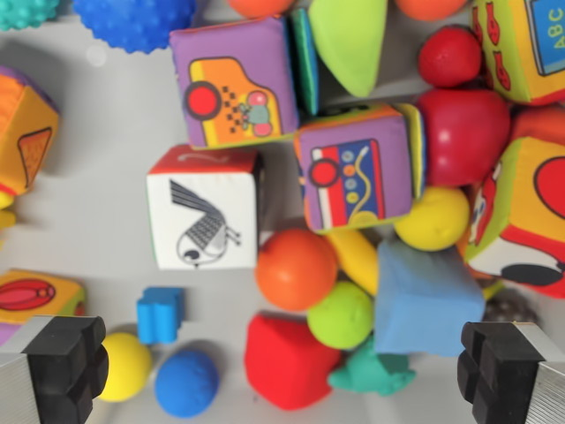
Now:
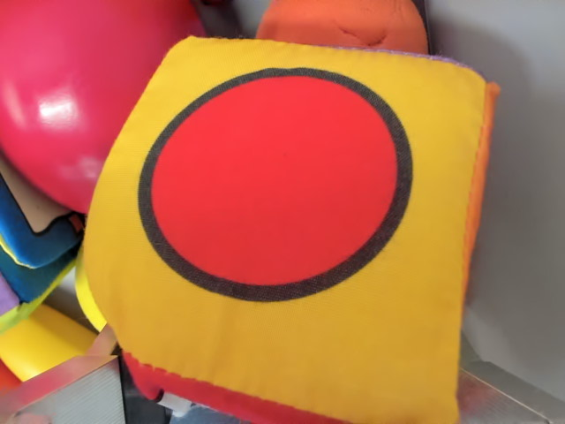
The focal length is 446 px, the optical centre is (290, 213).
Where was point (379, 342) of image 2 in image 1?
out of view
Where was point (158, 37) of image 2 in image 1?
[502, 124]
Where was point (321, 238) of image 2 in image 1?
out of view
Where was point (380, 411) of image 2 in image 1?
out of view
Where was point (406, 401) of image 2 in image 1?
out of view
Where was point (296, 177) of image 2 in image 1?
out of view
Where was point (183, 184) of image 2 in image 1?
[548, 188]
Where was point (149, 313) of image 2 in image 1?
[541, 221]
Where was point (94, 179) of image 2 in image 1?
[459, 171]
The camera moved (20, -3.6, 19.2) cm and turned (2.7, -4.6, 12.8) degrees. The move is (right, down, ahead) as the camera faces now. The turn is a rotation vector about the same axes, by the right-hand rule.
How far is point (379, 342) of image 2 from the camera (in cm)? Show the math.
Same point in image 1: out of view, so can't triangulate
Estimated depth ≈ 6.6 cm
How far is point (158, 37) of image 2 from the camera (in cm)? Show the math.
Same point in image 1: (502, 124)
Lens distortion: small
With the camera's turn undone = (502, 124) rotated by (-2.7, 4.6, -12.8) degrees = (521, 92)
Disparity in x = 521 − 158 = 363 px
Pixels from centre = 521 − 290 = 231 px
Depth = (focal length × move right − pixels from centre × move ahead) / disparity = (446 × 20 − 231 × 19.2) / 363 = (8920 − 4435.2) / 363 = 4484.8 / 363 = 12.4 cm
